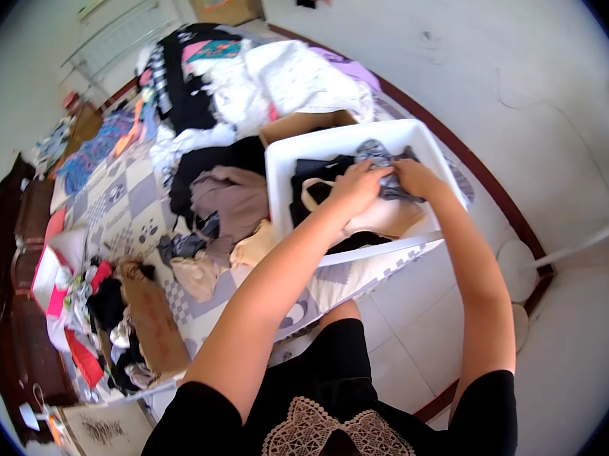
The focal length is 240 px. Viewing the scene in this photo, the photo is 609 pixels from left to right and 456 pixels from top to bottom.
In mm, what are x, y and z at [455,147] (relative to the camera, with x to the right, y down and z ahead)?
(945, -499, 1184)

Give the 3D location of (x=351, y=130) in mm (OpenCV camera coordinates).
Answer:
(107, -222, 497)

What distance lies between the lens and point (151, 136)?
91.5cm

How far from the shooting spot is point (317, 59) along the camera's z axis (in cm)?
64.2

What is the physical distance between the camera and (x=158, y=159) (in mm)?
894

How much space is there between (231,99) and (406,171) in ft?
2.527

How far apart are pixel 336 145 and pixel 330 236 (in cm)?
24.8

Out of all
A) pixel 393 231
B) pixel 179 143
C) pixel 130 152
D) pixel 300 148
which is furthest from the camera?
pixel 130 152

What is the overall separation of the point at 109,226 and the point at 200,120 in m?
0.683

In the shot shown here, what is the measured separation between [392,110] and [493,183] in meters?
0.788

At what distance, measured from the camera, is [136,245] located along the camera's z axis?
0.796 meters

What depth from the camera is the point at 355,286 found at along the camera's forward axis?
636 mm

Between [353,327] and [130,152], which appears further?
[130,152]

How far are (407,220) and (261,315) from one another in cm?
34.5

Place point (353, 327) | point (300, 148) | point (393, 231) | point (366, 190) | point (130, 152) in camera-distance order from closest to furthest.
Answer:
1. point (366, 190)
2. point (393, 231)
3. point (300, 148)
4. point (353, 327)
5. point (130, 152)

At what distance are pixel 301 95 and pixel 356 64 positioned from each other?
0.430m

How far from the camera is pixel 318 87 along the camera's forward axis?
0.648m

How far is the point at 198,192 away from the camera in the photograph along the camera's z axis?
25.73 inches

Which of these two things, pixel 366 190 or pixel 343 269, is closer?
pixel 366 190

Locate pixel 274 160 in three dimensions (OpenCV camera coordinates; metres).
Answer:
(-0.062, -0.141, 0.471)

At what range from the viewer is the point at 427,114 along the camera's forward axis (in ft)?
4.164

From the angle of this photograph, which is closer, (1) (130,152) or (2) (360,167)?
(2) (360,167)

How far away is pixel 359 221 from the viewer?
17.24 inches
